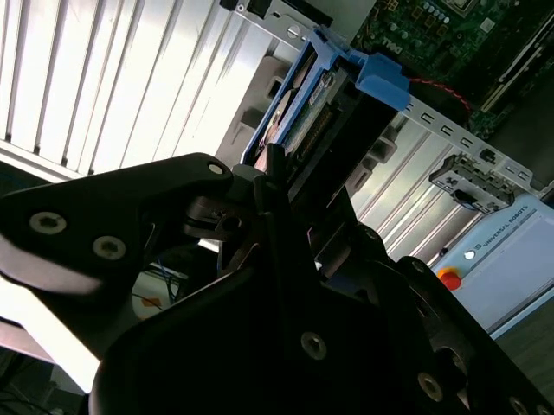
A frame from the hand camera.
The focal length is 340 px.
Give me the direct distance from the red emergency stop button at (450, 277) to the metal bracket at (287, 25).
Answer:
45.0 centimeters
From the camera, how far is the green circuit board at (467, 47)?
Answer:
39.6 centimeters
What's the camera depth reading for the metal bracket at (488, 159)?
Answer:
30.0 centimeters
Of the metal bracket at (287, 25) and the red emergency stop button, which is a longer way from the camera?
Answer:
the red emergency stop button
